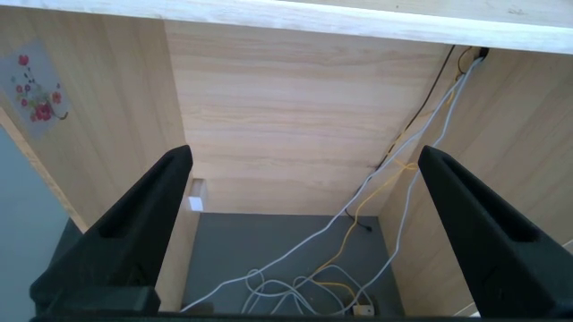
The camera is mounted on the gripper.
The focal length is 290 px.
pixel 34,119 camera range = 31.2 cm.
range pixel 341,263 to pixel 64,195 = 89.9 cm.
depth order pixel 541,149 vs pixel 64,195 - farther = Pixel 541,149.
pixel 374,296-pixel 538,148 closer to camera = Pixel 538,148.
